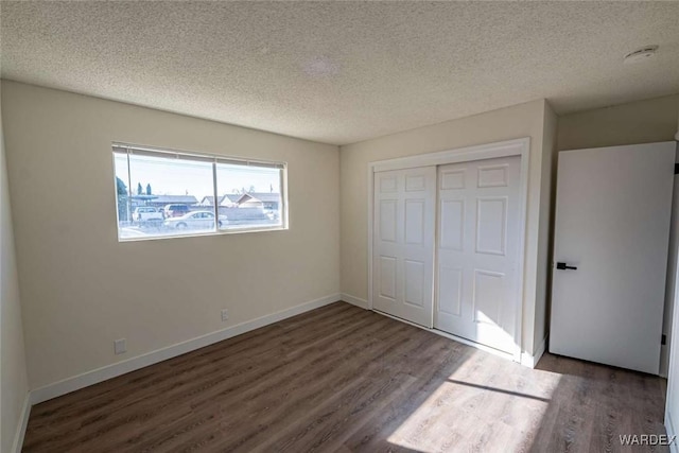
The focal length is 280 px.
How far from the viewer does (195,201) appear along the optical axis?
121 inches

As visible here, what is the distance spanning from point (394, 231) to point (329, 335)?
1563mm

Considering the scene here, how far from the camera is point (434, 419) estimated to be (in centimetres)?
205

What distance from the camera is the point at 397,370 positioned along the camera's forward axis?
2.64m

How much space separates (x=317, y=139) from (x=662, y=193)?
11.6 ft

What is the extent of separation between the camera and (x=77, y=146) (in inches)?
91.9

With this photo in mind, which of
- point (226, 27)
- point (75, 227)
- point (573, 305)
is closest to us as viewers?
point (226, 27)

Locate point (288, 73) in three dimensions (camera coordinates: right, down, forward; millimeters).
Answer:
(-362, -1074, 2000)

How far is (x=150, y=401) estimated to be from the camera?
225 centimetres

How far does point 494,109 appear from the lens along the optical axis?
2.79 meters

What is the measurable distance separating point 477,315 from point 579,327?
884mm

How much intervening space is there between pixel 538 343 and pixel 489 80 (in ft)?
8.20

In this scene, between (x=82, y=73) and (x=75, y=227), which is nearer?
(x=82, y=73)

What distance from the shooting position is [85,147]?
7.76ft

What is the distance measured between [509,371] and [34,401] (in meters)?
3.94

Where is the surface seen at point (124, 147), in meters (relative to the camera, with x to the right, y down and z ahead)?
(-1.95, -0.71, 2.58)

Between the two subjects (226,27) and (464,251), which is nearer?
(226,27)

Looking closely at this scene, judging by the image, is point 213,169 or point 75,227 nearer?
point 75,227

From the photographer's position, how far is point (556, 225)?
2.82m

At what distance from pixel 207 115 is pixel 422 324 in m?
3.42

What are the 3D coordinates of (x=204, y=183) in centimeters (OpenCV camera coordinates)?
(-148, -48, 312)

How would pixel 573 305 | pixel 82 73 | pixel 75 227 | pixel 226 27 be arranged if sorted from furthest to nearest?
pixel 573 305, pixel 75 227, pixel 82 73, pixel 226 27

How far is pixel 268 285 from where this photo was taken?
12.1 ft
